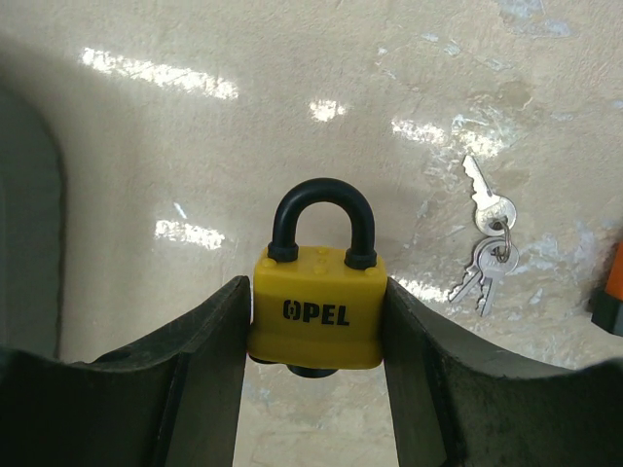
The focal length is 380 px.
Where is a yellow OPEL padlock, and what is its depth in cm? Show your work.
Position in the image: (318, 296)
Opposite edges: (313, 377), (326, 178)
Apparent size = √((326 − 313)² + (377 − 178)²) = 199 px
Physical size ≈ 7.0 cm
Depth = focal length × physical size / apparent size = 380 × 7.0 / 199 = 13.4 cm
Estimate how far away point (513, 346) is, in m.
0.197
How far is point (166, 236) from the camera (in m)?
0.199
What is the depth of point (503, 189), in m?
0.177
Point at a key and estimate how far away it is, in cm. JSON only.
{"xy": [494, 208], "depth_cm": 17.8}
